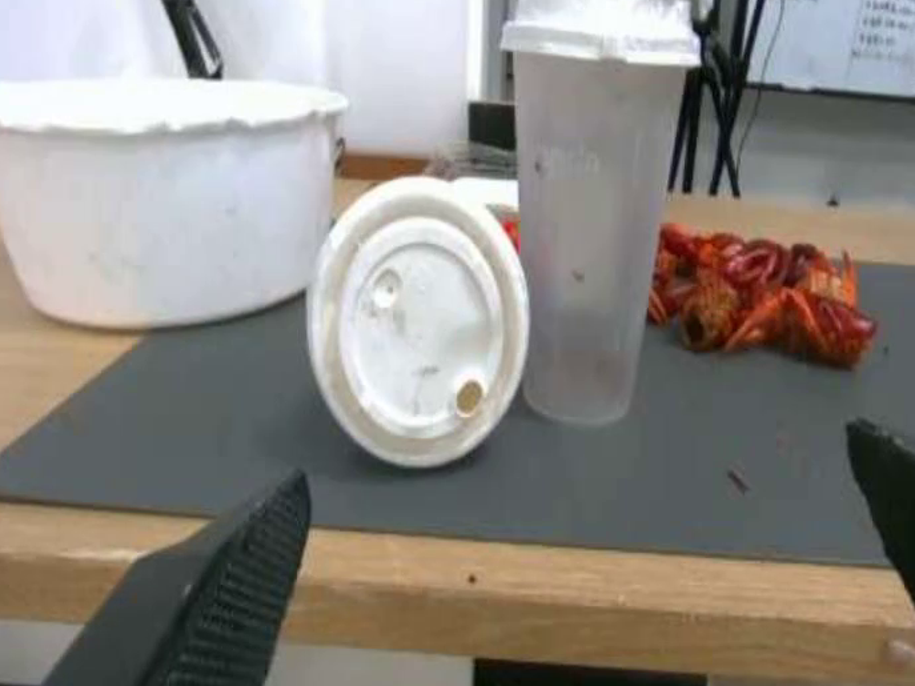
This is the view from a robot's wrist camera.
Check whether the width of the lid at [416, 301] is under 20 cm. yes
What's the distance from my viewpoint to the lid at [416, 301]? Maybe 26.0 cm.
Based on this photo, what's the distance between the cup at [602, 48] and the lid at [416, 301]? roughly 10.5 cm
